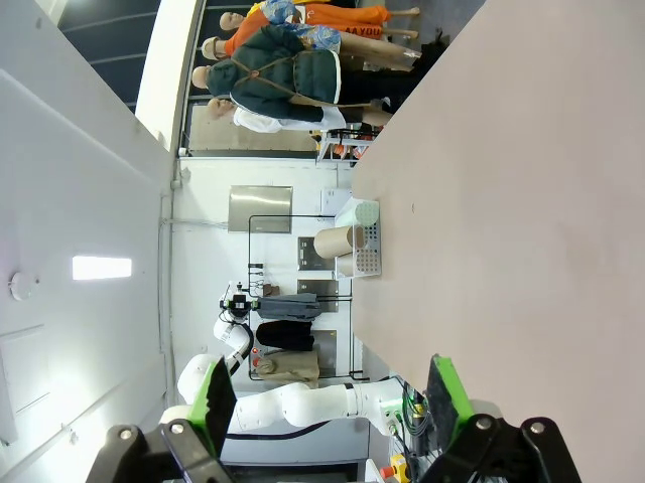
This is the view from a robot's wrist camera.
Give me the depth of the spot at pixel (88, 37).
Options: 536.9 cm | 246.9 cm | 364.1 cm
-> 364.1 cm
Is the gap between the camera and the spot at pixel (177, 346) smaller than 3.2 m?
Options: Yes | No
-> No
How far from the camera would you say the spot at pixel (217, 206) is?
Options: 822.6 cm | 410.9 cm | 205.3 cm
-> 410.9 cm
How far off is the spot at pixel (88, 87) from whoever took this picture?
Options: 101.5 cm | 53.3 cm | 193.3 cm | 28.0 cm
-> 193.3 cm
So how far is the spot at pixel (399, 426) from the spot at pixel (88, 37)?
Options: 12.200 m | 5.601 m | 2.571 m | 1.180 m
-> 5.601 m
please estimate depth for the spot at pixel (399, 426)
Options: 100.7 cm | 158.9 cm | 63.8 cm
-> 100.7 cm
